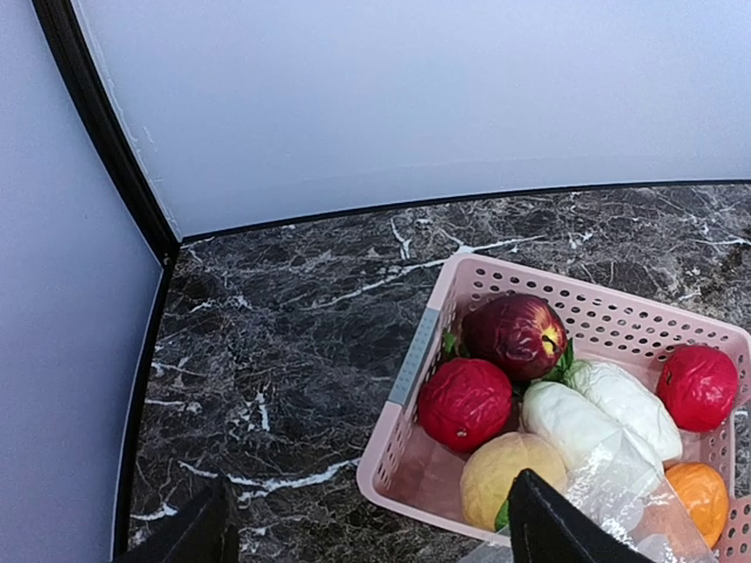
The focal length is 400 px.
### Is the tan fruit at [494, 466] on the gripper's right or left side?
Right.

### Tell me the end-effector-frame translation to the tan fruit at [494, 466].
Using the gripper's own axes, the move from the fingertips to the tan fruit at [494, 466] is 7.8 cm right, 10.9 cm down and 9.7 cm forward.

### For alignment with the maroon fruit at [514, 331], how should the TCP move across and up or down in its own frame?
Go 10.6 cm right and 5.9 cm down.

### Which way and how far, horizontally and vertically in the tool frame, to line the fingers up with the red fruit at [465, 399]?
The in-plane displacement from the gripper axis to the red fruit at [465, 399] amounts to 6.4 cm right and 9.0 cm down.

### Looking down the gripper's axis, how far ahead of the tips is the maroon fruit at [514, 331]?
The maroon fruit at [514, 331]: 18.1 cm.

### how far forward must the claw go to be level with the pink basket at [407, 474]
That'd be 14.3 cm.

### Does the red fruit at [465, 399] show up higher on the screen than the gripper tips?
Yep.

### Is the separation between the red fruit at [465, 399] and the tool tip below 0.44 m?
Yep.

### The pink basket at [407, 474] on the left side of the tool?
Nope.

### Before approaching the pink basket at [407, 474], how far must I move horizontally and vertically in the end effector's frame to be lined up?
The gripper should go 3.0 cm right and 16.9 cm down.

